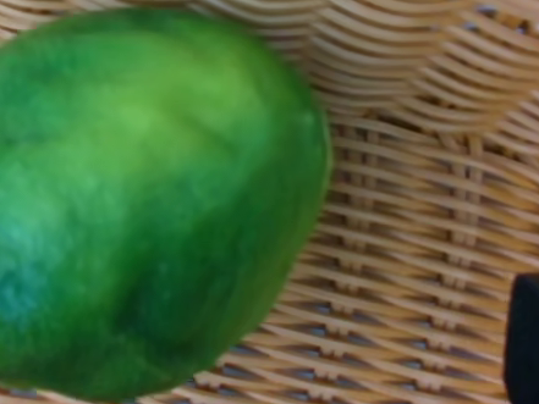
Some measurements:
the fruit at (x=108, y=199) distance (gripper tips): 3 centimeters
